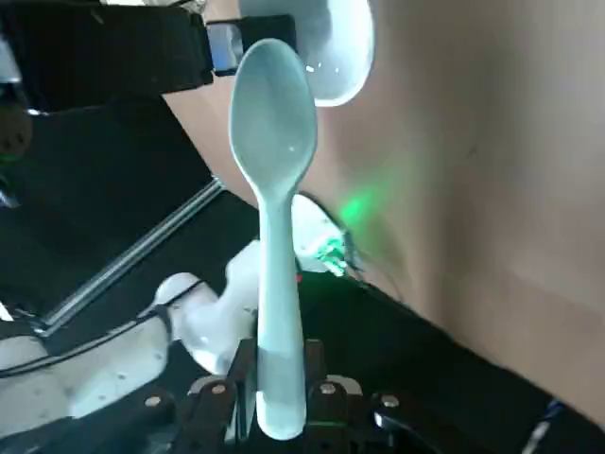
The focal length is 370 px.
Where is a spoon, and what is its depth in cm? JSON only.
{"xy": [271, 117], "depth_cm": 13.3}
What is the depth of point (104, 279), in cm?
132.6
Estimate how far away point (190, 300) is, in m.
0.751
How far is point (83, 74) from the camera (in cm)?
16.0
